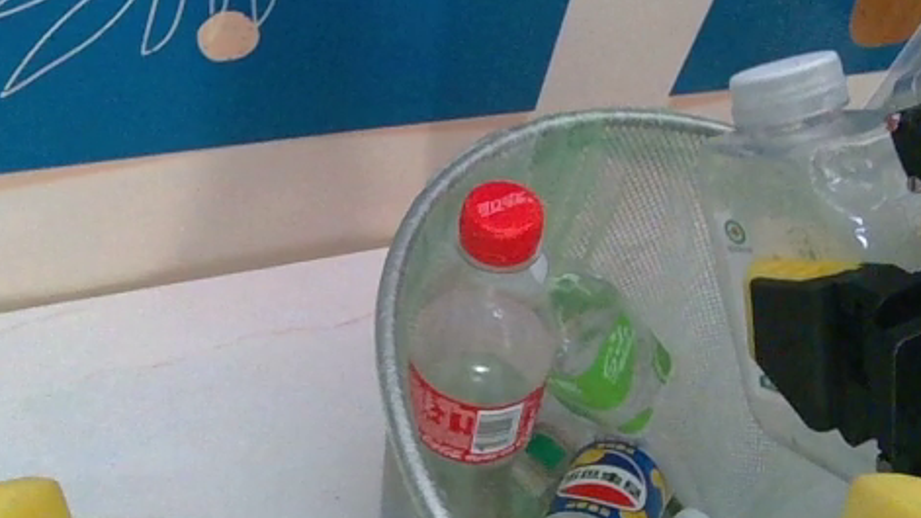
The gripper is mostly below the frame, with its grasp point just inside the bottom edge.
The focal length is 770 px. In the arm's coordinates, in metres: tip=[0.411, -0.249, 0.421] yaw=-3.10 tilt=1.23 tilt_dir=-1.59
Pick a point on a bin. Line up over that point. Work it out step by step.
Bin: at (613, 172)
Spot straight below the gripper: below the image
Error right in the image ≈ 0.104 m
Error up in the image ≈ 0.242 m
Image right, in the arm's axes = (cos(yaw), sin(yaw)) = (cos(-3.10), sin(-3.10)) = (-0.999, -0.042)
Image up, in the arm's axes = (-sin(yaw), cos(yaw)) = (0.042, -0.999)
Move = error right · image right + error up · image up = 0.104 · (-0.999, -0.042) + 0.242 · (0.042, -0.999) = (-0.094, -0.246) m
New position = tip + move = (0.411, -0.249) + (-0.094, -0.246) = (0.317, -0.495) m
Length of the move = √((-0.094)² + (-0.246)²) = 0.263 m
Lined up before moving (within 0.02 m)? 0.263 ≥ 0.02, so no
